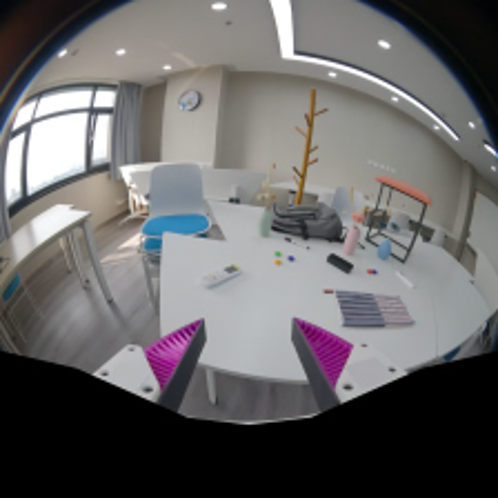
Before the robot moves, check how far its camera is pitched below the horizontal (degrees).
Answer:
29°
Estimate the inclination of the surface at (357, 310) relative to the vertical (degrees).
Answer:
89°
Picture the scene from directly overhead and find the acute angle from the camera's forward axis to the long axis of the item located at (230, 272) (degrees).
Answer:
45°
